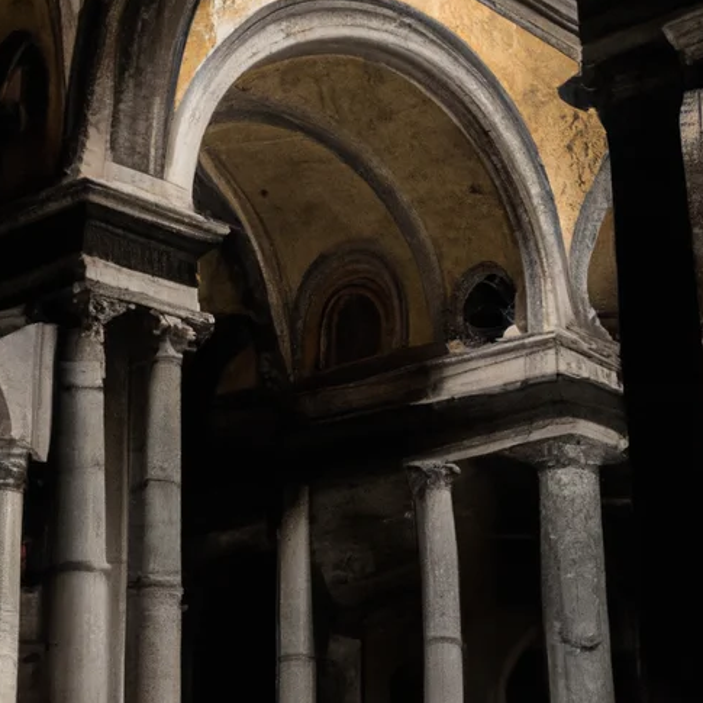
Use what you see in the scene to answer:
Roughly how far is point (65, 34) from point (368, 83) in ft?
12.9

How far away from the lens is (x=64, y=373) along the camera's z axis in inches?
348

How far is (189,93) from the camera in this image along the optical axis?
32.5 ft

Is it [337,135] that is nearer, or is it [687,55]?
[687,55]

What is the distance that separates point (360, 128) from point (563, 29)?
6.35 feet

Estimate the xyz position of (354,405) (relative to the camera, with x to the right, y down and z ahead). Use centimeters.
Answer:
(3, 48, 1393)

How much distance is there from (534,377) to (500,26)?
2896mm

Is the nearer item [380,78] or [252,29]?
[252,29]

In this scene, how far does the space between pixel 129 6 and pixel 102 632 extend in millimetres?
3618

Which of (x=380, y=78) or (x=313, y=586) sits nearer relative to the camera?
(x=380, y=78)

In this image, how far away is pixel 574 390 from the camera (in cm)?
1258

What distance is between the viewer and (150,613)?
877 cm

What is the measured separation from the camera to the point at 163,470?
9097mm

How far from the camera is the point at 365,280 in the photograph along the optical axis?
1420 centimetres

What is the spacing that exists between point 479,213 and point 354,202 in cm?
127

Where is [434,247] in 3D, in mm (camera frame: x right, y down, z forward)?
(722, -913, 13629)

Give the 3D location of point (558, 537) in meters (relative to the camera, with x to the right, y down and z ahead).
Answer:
(1.65, 1.47, 12.47)

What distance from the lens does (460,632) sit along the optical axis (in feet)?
42.5

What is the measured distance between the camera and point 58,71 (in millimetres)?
9363

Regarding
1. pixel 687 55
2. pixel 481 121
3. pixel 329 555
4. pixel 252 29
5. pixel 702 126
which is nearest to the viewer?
pixel 687 55

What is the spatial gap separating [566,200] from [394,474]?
291 centimetres

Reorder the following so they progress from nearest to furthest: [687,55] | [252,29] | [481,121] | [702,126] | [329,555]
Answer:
[687,55] → [702,126] → [252,29] → [481,121] → [329,555]

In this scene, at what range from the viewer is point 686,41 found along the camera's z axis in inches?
226
